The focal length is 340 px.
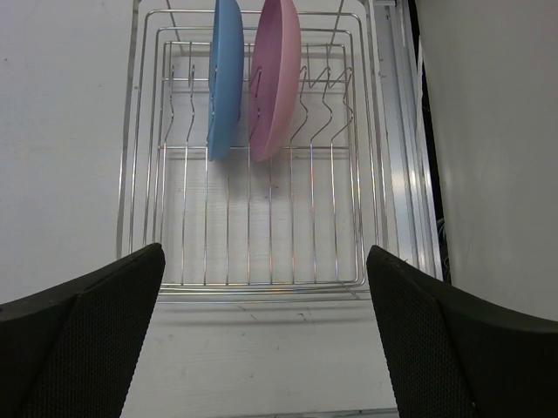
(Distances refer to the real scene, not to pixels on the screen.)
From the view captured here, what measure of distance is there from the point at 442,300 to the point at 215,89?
302mm

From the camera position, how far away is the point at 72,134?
509mm

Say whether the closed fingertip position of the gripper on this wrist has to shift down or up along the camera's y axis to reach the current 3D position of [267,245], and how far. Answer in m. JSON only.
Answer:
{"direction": "down", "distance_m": 0.028}

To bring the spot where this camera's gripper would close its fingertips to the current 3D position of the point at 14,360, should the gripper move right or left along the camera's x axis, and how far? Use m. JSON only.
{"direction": "left", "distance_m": 0.045}

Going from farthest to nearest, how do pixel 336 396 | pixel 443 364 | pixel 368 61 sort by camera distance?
pixel 368 61, pixel 336 396, pixel 443 364

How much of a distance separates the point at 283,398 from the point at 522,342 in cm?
46.5

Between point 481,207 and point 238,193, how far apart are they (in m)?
0.34

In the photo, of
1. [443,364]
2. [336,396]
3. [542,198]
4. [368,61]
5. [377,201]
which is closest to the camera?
[443,364]

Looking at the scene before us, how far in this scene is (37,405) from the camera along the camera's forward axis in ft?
0.24

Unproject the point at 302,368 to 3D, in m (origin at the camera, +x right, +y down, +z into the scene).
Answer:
(0.031, 0.212, 0.465)

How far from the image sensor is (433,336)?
0.280ft

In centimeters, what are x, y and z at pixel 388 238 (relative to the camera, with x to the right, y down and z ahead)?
(16.1, 3.5, 50.3)

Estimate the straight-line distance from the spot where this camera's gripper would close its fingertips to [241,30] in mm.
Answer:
267

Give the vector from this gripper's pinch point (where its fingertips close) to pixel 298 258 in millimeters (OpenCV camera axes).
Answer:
(34, 46, 340)

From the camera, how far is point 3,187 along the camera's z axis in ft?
1.61

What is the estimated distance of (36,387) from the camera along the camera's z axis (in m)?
0.07

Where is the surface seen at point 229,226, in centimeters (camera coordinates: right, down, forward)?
(-7.1, 1.8, 49.3)

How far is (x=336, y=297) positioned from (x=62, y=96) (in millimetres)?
513

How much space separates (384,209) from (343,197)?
0.06 meters

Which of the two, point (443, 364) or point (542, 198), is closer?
point (443, 364)

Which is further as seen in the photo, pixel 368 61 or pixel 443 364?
pixel 368 61

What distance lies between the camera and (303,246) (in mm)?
492

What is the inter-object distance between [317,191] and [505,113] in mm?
255

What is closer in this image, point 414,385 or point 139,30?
point 414,385

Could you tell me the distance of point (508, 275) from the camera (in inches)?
16.35

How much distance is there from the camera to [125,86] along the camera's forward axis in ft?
1.72

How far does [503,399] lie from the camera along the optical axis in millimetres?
63
